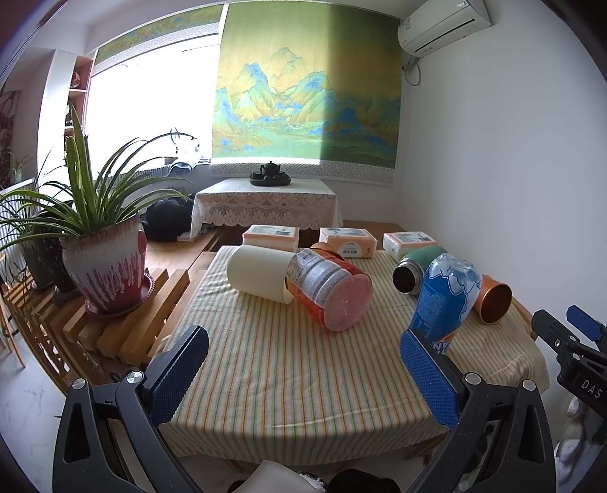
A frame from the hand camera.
How far off is the teapot at column 271, row 170 from whoever took this picture? Give it in centimetres. No need to be exact. Digits only. 129
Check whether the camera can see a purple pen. no
Between the cream cup at column 260, row 273 and the point at column 244, row 294, what's the distance? Give it in centimetres. No need to be exact. Digits only. 6
The point at column 502, row 276 is how far from the camera? Give it in centimetres. No need to be exact. Digits only. 79
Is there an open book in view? no
